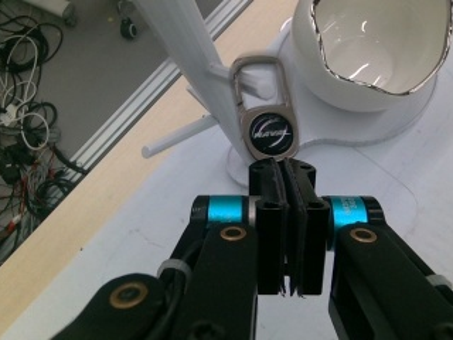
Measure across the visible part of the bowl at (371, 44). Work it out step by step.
Actual size ≈ 12.6 cm
Edges: (293, 55), (446, 55)
Size in the image = 446 - 293 = 153 px
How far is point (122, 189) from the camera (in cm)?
36.6
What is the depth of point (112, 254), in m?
0.328
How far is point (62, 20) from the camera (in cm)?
126.5
